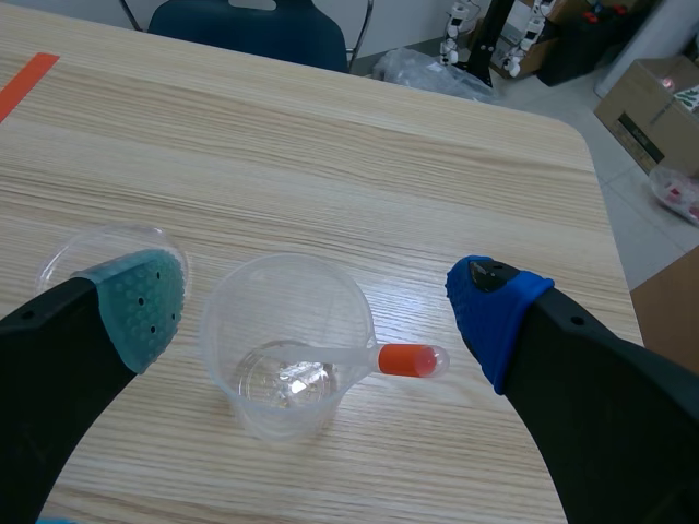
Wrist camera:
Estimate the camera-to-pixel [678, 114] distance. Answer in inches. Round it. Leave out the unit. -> 62
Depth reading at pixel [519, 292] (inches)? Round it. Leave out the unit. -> 4
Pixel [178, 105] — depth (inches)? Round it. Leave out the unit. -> 15
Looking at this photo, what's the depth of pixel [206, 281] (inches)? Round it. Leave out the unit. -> 12
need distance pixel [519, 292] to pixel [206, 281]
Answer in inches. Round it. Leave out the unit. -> 10
